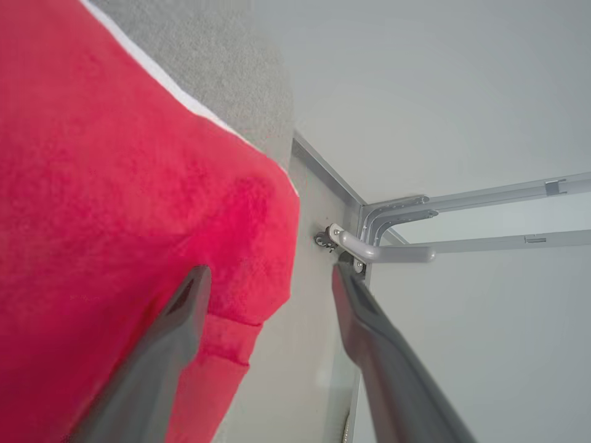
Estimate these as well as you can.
* **the spot at pixel (348, 287) vs the spot at pixel (438, 81) nearer:** spot at pixel (348, 287)
* **depth to the spot at pixel (551, 199) (centimetres):** 59.3
* **3D dist the spot at pixel (438, 81) to the spot at pixel (551, 199) (centimetres):** 33.8
